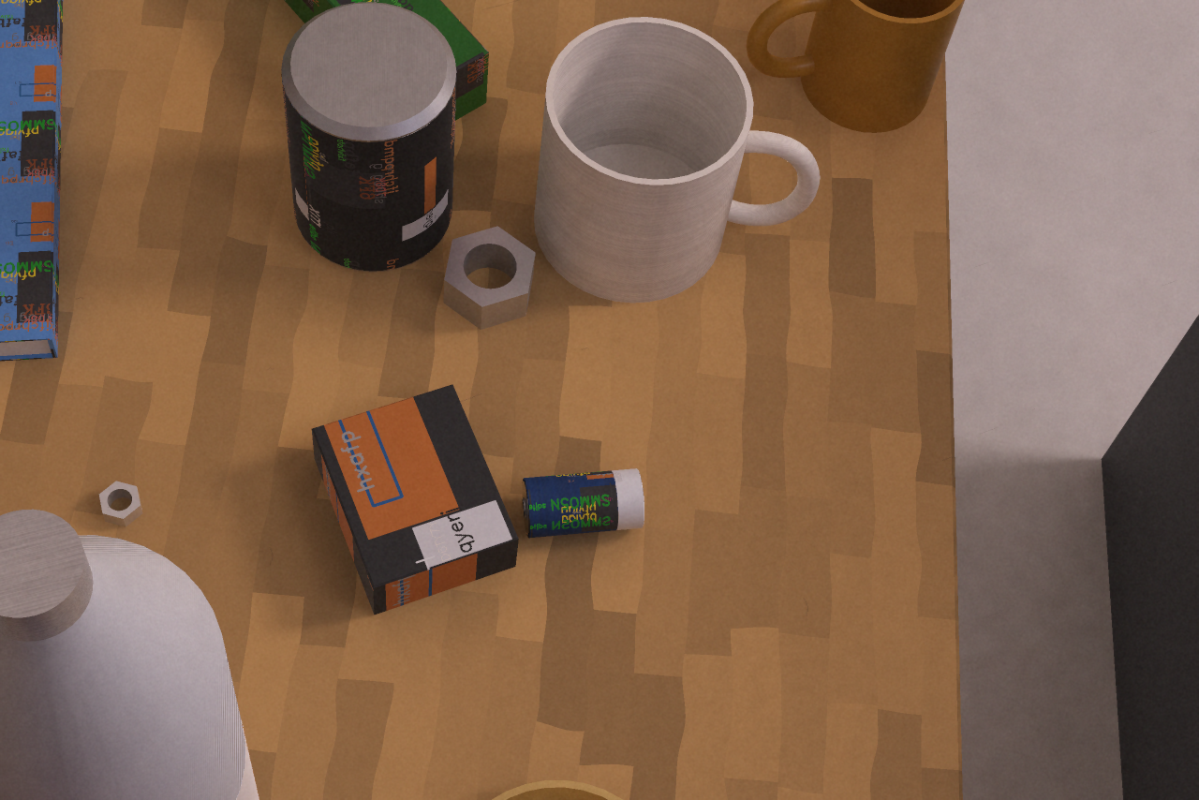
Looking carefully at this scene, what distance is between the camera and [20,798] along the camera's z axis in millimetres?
542

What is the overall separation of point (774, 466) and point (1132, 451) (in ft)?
2.561

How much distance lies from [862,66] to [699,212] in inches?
5.19

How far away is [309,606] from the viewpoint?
0.832 meters

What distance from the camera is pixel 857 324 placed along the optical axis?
0.922 meters

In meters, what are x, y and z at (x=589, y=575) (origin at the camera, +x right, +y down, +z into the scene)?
(-0.004, 0.076, 0.849)

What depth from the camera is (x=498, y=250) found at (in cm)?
90.6

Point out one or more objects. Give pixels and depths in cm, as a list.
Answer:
- nut [495,256]: 91.1 cm
- mug [862,56]: 93.0 cm

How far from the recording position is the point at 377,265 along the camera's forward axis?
35.61 inches

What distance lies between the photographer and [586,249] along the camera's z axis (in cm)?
88.9

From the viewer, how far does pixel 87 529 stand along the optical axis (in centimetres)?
84.0

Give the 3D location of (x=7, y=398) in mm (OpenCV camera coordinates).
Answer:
(-261, -1, 867)

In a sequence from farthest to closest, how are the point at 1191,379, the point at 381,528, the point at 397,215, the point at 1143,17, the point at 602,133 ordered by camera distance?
the point at 1143,17 → the point at 1191,379 → the point at 602,133 → the point at 397,215 → the point at 381,528

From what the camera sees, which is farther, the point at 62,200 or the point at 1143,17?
the point at 1143,17

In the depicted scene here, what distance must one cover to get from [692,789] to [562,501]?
132mm

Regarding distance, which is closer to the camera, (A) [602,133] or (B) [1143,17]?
(A) [602,133]

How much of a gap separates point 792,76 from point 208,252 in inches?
11.62

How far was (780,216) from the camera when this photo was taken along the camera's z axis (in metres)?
0.909
